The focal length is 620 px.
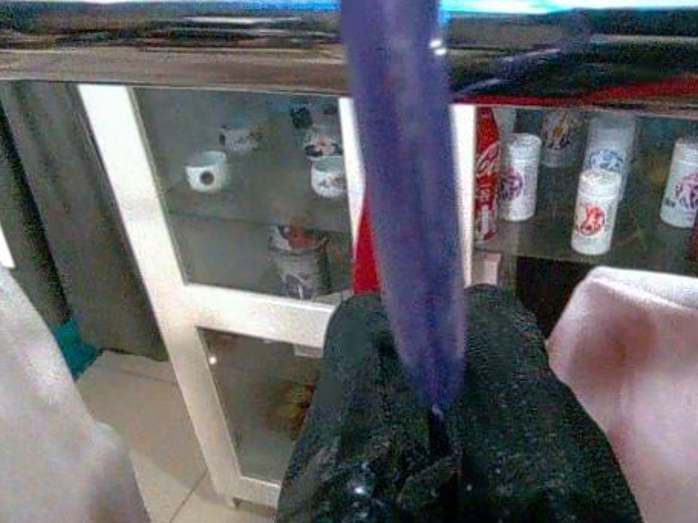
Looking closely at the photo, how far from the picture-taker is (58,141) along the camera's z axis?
3.697 feet

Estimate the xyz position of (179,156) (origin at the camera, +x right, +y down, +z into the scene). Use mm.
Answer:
(-215, -135, 817)

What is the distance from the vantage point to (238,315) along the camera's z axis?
843 mm

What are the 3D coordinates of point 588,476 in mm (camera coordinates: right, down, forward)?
(24, 21, 59)

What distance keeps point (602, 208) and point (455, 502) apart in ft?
2.131

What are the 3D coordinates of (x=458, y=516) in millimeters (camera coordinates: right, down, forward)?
(12, 27, 63)

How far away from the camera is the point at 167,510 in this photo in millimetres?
1039

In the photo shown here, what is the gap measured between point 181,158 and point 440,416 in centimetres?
79.9

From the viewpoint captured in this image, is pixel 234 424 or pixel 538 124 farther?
pixel 234 424

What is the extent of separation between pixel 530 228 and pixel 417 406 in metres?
0.668

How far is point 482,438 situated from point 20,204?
1.236 metres

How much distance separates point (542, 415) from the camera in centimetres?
6.4

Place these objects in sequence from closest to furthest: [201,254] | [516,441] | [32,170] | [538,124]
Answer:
[516,441] < [538,124] < [201,254] < [32,170]

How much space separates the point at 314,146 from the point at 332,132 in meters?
0.029

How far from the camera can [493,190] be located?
689mm

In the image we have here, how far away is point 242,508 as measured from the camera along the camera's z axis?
3.345ft

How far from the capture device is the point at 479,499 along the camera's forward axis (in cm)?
6.0

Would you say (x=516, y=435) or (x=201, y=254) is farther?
(x=201, y=254)

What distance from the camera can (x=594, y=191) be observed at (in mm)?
648

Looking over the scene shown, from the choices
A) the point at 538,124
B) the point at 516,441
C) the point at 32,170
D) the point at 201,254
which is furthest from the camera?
the point at 32,170

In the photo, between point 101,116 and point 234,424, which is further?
point 234,424

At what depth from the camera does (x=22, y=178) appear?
113.9cm
